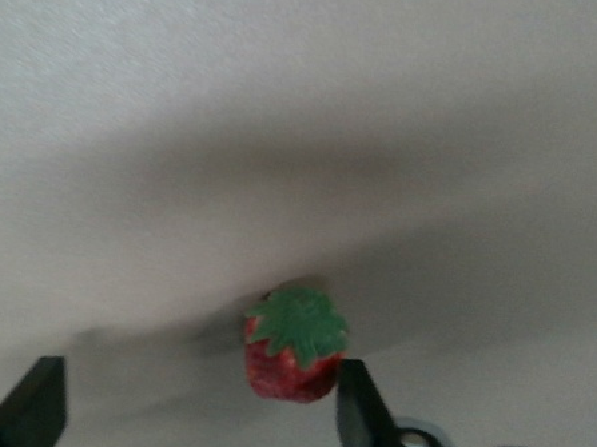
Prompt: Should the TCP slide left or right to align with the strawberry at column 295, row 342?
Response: right

